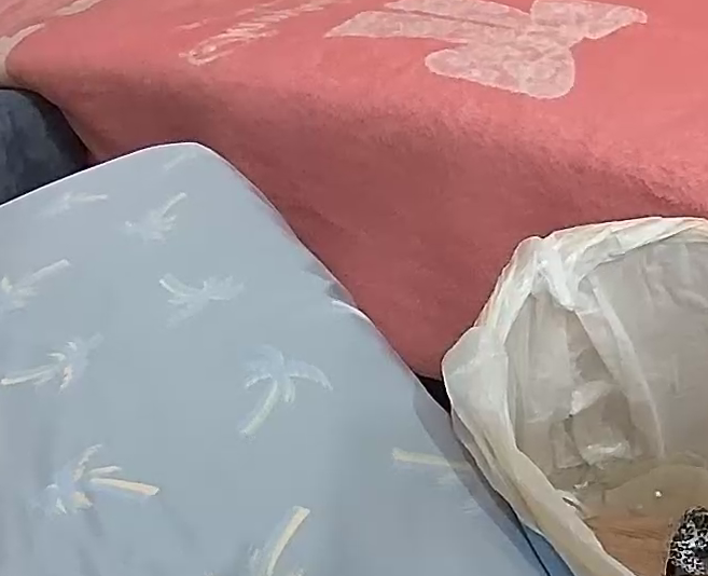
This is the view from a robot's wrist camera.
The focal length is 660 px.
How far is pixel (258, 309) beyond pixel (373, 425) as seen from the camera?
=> Around 64 mm, I think.
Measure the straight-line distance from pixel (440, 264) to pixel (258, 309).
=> ~184 mm
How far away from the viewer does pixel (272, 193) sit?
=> It's roughly 548 mm from the lens.
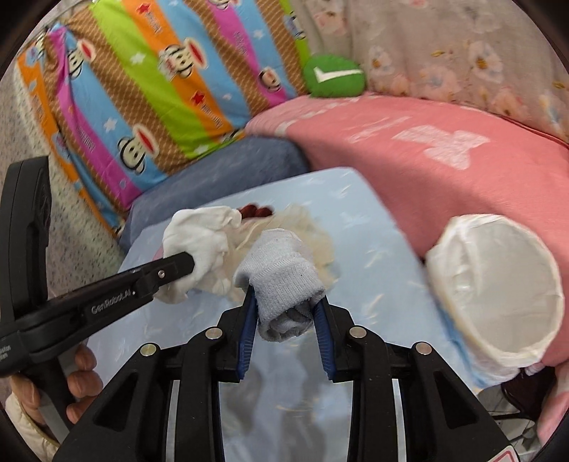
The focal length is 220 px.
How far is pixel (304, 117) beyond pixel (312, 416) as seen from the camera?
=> Around 647 mm, I think.
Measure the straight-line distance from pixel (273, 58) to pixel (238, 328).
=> ~1272 mm
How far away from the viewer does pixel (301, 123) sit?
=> It's roughly 739 mm from the lens.
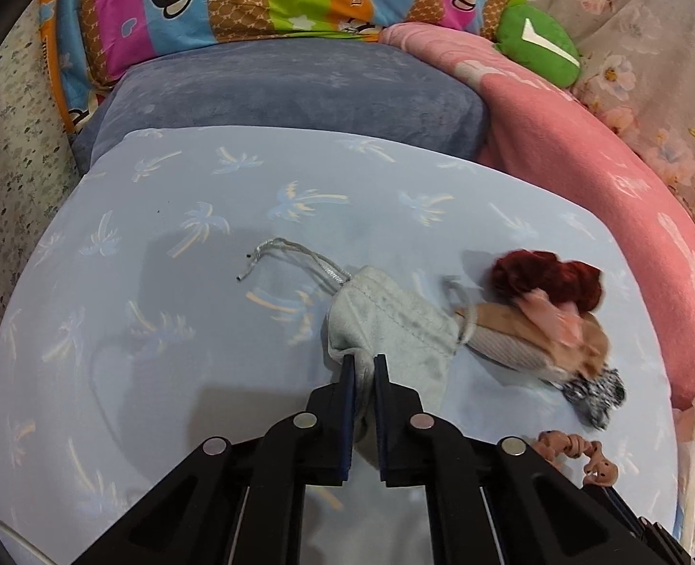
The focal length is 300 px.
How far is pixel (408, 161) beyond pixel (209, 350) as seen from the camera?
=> Around 118 mm, I think.
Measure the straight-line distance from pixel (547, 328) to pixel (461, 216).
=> ~127 mm
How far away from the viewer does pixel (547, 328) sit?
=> It's roughly 125 mm from the lens.
